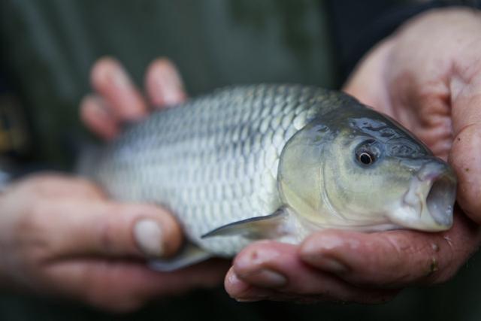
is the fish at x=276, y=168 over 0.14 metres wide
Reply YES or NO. NO.
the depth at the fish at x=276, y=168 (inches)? 14.6 inches.
